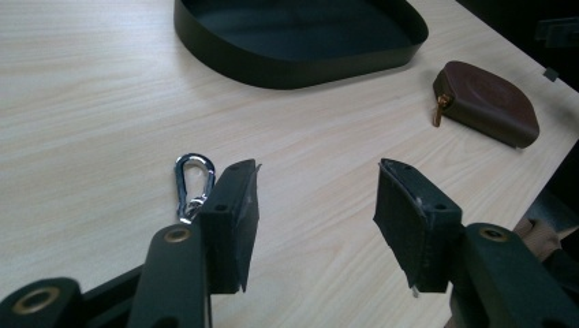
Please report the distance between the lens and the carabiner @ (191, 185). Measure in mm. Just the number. 170
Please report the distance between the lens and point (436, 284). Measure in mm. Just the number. 75
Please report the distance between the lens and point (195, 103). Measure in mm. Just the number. 206
